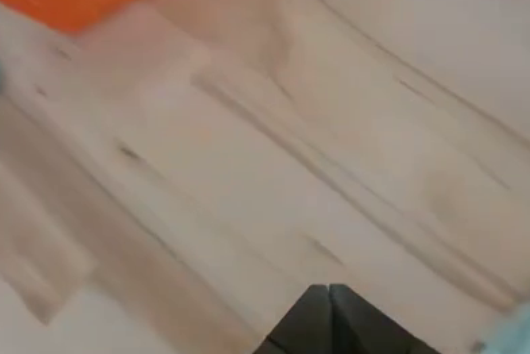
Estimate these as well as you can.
I want to add a text label beside the pale green sachet located at (517, 349) on its side away from the gripper. Should it go to the left or right of the pale green sachet located at (517, 349)?
(A) right
(B) left
(A)
Someone sees this photo directly on a screen. Which half, right or left, should they look at to find the part of the orange bin located at (64, 0)?
(A) left
(B) right
(A)
